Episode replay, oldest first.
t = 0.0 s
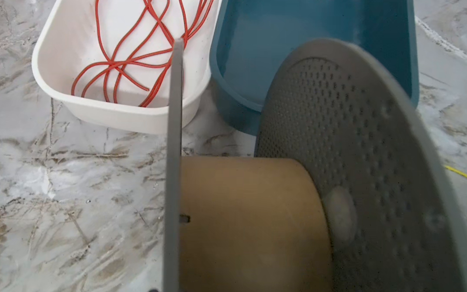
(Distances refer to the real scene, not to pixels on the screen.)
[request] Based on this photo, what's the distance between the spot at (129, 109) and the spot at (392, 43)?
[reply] That's roughly 9.6 inches.
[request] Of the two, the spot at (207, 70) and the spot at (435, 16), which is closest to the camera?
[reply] That would be the spot at (207, 70).
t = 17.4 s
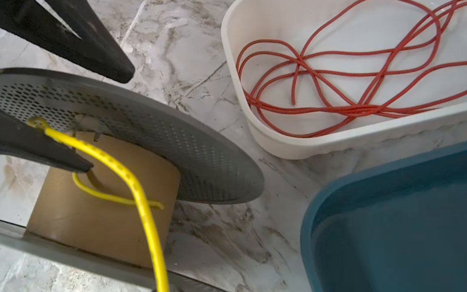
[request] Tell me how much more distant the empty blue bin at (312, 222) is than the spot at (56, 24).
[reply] Estimated 3.7 inches.
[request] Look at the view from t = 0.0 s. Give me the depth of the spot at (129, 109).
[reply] 8.7 inches, roughly.
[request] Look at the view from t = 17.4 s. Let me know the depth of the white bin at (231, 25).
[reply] About 11.6 inches.
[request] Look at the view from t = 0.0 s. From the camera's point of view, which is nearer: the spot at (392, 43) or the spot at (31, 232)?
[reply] The spot at (31, 232) is nearer the lens.
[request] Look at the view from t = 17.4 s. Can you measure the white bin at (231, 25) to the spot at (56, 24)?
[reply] They're about 7.6 inches apart.
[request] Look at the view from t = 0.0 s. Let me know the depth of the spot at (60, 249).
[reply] It's 9.2 inches away.
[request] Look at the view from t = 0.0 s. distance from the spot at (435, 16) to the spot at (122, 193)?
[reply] Best guess: 15.6 inches.
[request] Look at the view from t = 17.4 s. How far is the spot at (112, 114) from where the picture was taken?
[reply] Estimated at 5.2 inches.
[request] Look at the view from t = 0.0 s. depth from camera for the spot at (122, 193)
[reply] Looks like 10.2 inches.
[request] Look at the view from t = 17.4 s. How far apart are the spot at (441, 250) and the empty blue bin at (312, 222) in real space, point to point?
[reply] I'd say 4.7 inches.
